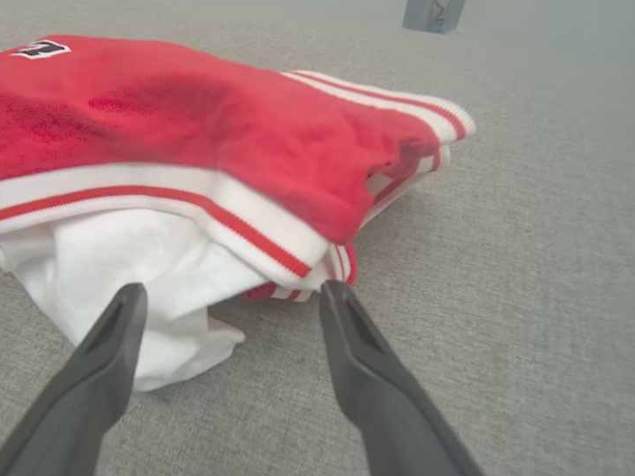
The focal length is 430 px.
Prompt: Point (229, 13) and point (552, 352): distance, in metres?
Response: I get 0.332 m.

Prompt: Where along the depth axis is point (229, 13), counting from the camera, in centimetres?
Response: Close to 35.7 cm.

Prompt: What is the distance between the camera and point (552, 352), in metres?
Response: Estimated at 0.170 m.

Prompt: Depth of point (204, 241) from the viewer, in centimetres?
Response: The camera is 12.6 cm from point (204, 241).

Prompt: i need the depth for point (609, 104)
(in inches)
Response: Estimated at 11.7 in.

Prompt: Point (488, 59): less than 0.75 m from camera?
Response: yes

